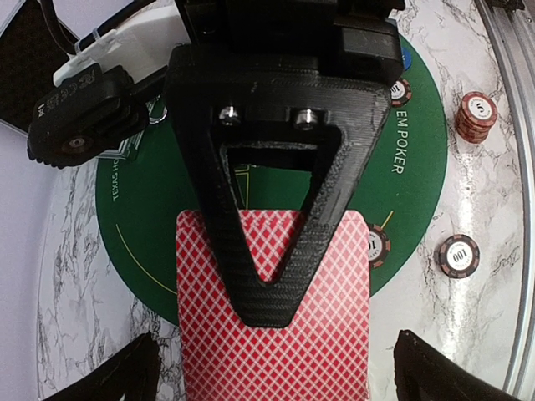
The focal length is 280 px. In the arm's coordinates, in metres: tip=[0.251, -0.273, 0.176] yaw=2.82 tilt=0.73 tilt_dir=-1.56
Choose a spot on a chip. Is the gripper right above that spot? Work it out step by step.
Chip: pixel (460, 250)
Going straight down, the gripper lands at: (275, 352)
Offset right in the picture: about 0.126 m
Offset up in the picture: about 0.041 m
Picture right, in the arm's axes = (cos(yaw), sin(yaw)) = (cos(2.82), sin(2.82)) = (-0.949, 0.316)
Picture up, in the arm's axes = (-sin(yaw), cos(yaw)) = (-0.316, -0.949)
Move = offset right * picture right + offset up * picture up = 0.126 * (-0.949, 0.316) + 0.041 * (-0.316, -0.949) = (-0.133, 0.001) m
New position = tip + move = (0.251, -0.273) + (-0.133, 0.001) = (0.118, -0.272) m
Length of the move = sqrt((-0.133)^2 + 0.001^2) = 0.133 m
Lined up (within 0.02 m)? 0.133 >= 0.02, so no
